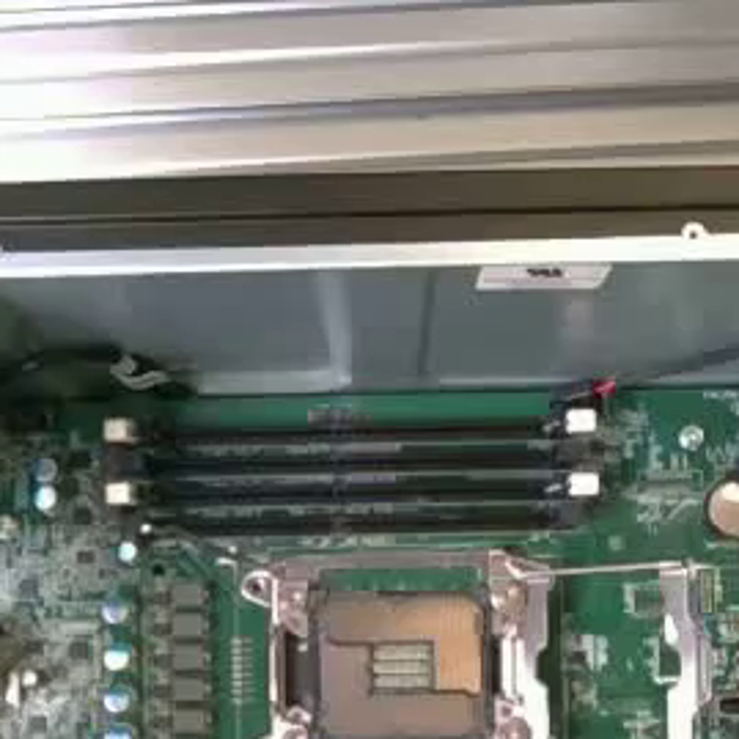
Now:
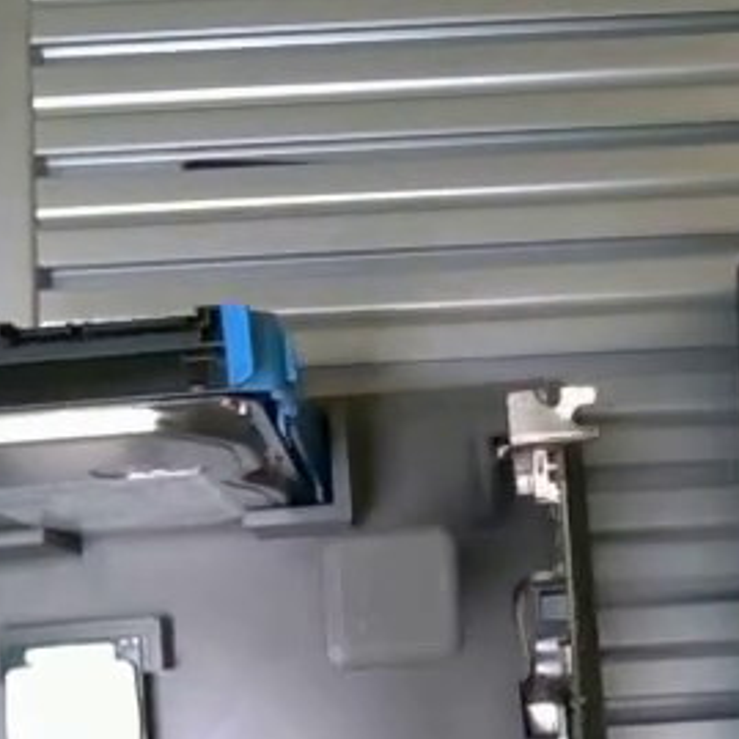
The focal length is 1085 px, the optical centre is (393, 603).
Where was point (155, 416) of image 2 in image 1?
out of view
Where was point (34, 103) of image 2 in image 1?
out of view
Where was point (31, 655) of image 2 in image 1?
out of view
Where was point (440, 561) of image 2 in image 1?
out of view
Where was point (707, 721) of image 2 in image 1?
out of view
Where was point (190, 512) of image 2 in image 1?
out of view
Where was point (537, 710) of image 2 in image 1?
out of view
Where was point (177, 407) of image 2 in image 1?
out of view
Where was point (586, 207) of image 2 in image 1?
out of view
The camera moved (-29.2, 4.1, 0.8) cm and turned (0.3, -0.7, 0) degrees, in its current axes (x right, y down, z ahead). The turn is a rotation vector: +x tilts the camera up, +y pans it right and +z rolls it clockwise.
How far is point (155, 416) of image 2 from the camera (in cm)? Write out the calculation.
Same point in image 1: out of view, so can't triangulate
Depth by eye ≈ 21.9 cm
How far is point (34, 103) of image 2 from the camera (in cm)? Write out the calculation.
Same point in image 1: out of view, so can't triangulate
Depth by eye ≈ 38.0 cm
